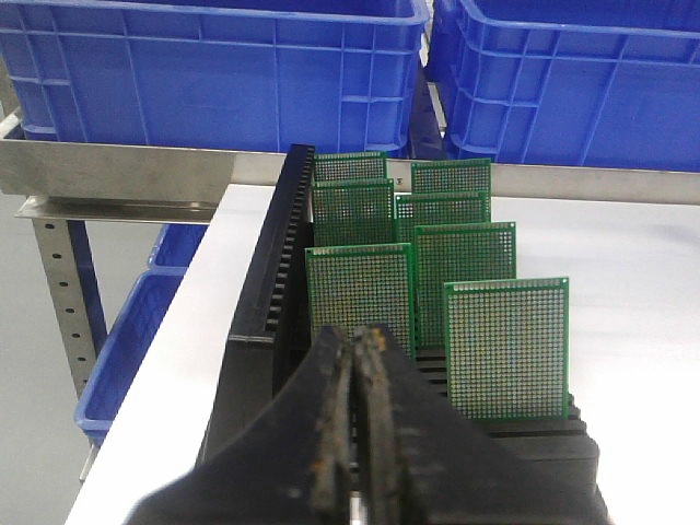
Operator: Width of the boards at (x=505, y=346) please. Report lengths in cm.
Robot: 6.1
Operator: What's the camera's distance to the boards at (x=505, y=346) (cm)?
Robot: 27.2
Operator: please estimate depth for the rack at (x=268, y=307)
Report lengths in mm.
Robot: 242
